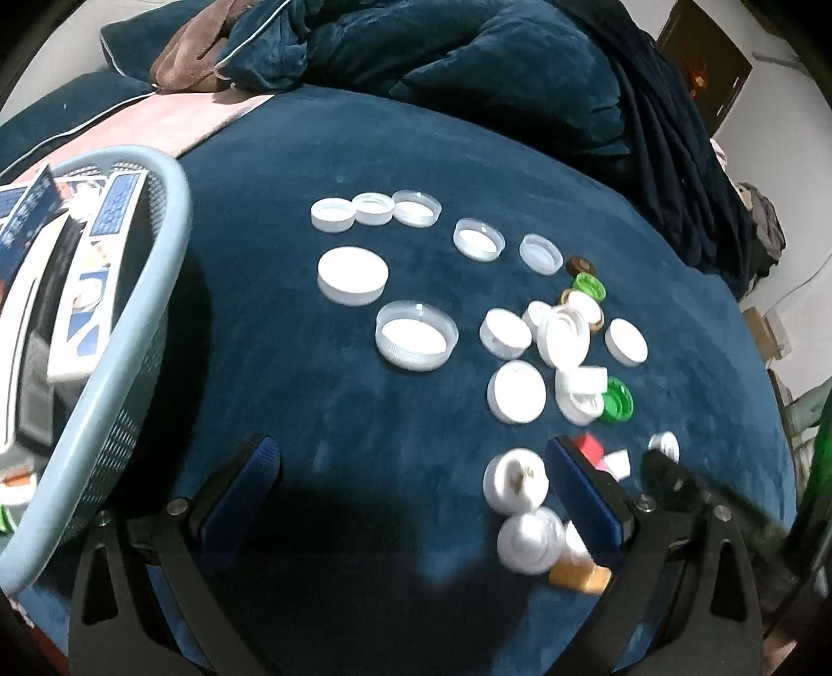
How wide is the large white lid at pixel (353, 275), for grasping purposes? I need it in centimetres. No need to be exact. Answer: 4 cm.
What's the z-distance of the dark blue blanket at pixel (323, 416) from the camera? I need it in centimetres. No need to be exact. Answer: 14 cm.
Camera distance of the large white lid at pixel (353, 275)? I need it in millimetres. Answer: 174 mm.
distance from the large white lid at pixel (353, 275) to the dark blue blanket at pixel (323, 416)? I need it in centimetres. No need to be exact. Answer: 8 cm.
